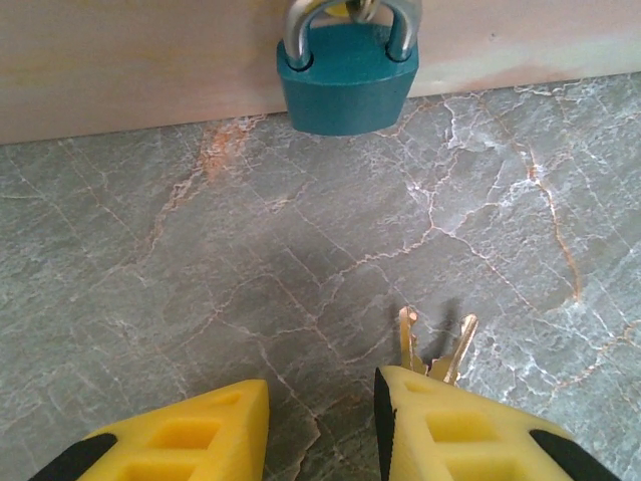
> distance from camera to pixel x=556, y=144? In meters, please. Just the number.
0.110
> Camera-to-pixel x=278, y=394 range? In meters, please. Just the number.
0.097
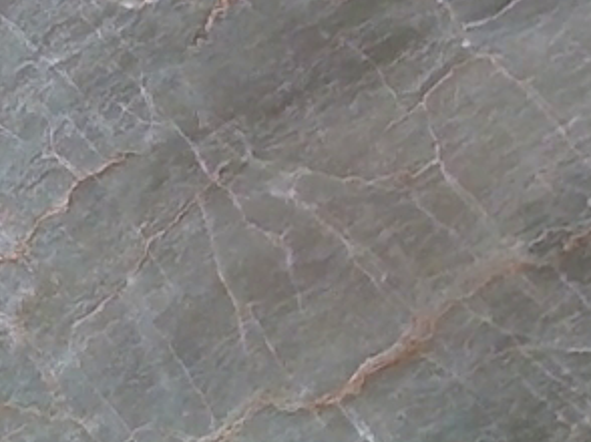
> distance from camera to pixel x=45, y=23? In meters, please. Just the number.
0.147
> Camera-to-pixel x=228, y=270 range? In meters, please. Just the number.
0.132
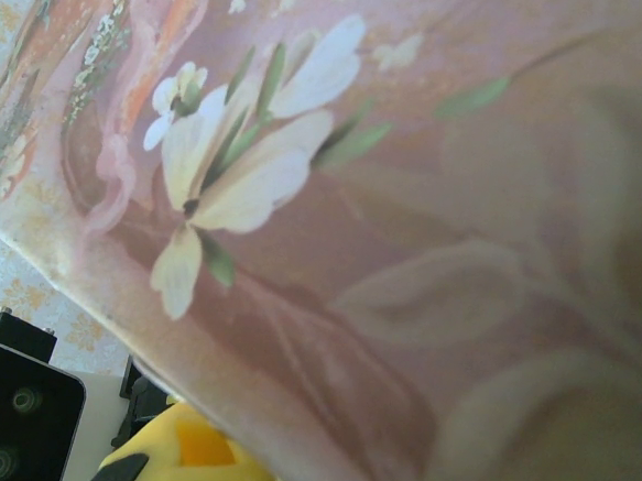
> distance from camera to pixel x=197, y=446? In meters, please. Just the number.
0.065
> Camera-to-pixel x=108, y=392 range? In meters, please. Just the number.
0.166
